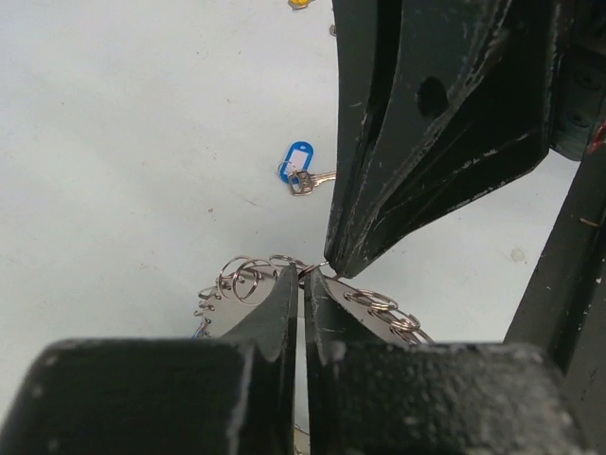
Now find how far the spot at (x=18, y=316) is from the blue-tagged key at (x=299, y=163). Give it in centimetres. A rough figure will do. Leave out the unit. 25
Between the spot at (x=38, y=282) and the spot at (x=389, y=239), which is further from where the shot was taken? spot at (x=38, y=282)
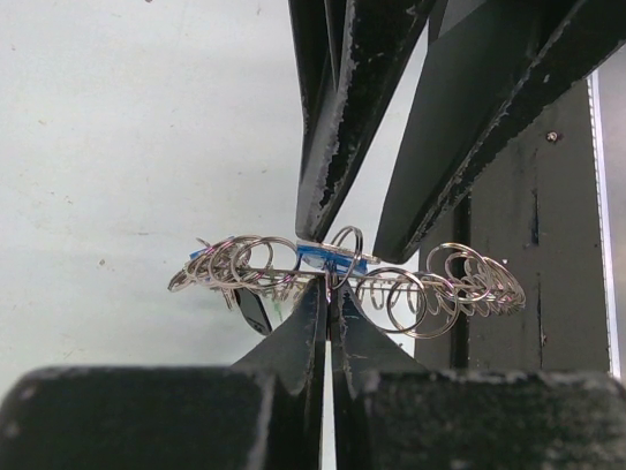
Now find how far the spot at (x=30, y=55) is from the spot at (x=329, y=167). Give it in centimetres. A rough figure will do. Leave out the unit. 41
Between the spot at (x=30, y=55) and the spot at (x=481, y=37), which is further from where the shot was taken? spot at (x=30, y=55)
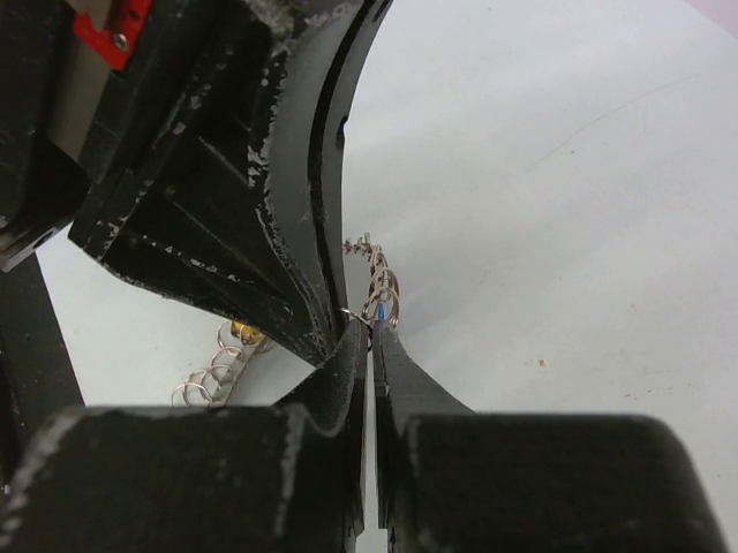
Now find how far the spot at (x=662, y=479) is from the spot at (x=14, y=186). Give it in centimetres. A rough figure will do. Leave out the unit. 12
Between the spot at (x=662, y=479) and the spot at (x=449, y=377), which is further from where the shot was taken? spot at (x=449, y=377)
